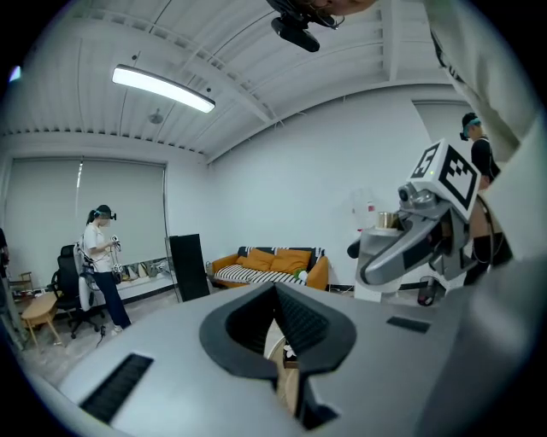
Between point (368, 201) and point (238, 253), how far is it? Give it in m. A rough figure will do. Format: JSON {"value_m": 2.3}
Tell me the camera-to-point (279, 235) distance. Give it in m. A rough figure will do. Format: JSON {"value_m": 2.1}
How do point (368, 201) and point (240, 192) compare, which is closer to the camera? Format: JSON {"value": "point (368, 201)"}
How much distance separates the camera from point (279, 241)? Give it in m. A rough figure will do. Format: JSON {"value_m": 2.1}
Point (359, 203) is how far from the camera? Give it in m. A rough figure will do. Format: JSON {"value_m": 1.3}
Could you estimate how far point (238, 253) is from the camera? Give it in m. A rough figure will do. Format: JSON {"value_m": 2.5}
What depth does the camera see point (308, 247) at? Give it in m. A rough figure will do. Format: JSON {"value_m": 1.9}
